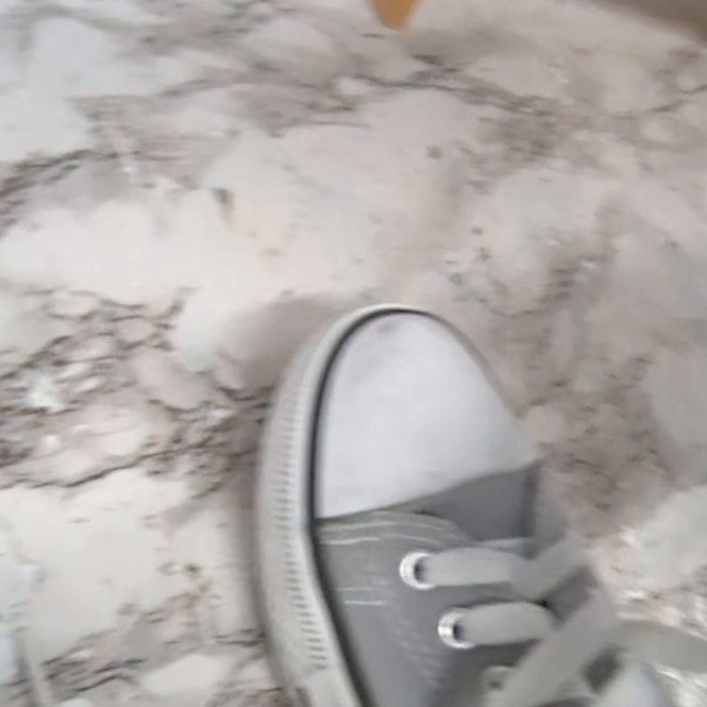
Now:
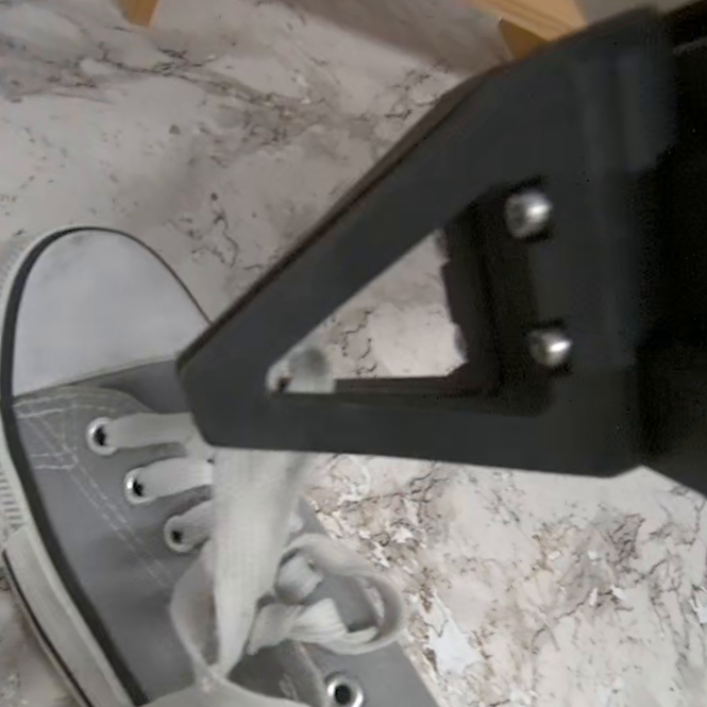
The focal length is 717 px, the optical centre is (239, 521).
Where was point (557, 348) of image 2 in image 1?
out of view
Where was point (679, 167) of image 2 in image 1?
moved
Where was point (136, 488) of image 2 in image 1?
[455, 632]
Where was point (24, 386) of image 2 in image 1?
[333, 508]
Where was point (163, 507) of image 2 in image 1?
[483, 655]
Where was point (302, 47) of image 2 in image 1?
[561, 35]
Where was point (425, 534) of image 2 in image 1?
out of view
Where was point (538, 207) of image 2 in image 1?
out of view
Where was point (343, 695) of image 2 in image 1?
out of view
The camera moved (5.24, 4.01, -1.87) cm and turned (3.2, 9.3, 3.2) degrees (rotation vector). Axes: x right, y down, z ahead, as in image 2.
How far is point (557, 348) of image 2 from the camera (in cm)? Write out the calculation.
In image 1: out of view, so can't triangulate
Depth by eye ≈ 11.6 cm
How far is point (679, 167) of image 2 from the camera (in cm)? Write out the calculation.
In image 1: it moved, so can't triangulate
Depth by eye ≈ 10.3 cm
